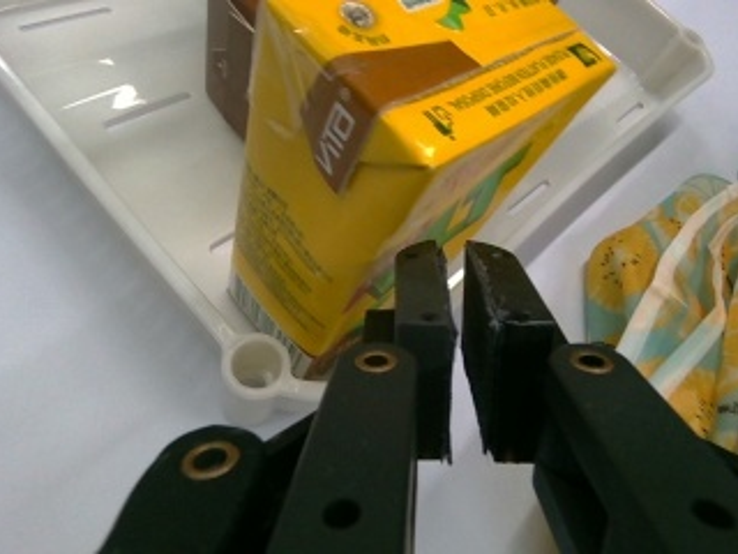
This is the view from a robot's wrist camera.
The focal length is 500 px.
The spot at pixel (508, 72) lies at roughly 0.09 meters from the camera.
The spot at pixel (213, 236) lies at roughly 0.18 meters from the camera.
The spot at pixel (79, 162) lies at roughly 0.14 meters from the camera.
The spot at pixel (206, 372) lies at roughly 0.16 meters from the camera.
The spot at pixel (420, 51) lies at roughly 0.08 meters from the camera.
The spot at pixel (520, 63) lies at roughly 0.09 meters from the camera.
